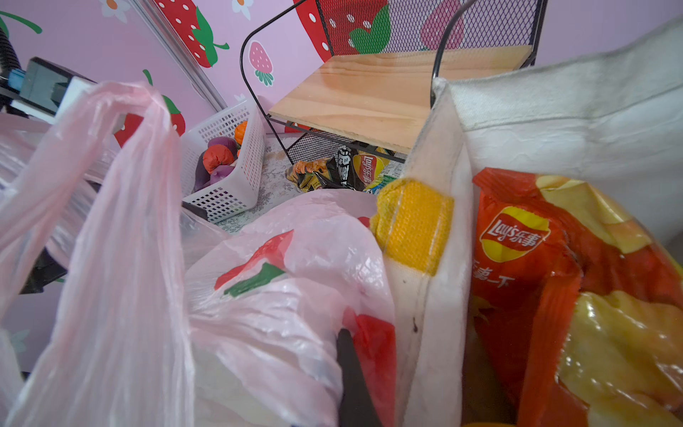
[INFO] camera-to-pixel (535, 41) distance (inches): 8.5
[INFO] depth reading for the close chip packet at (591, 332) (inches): 4.1
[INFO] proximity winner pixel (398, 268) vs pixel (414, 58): pixel (398, 268)
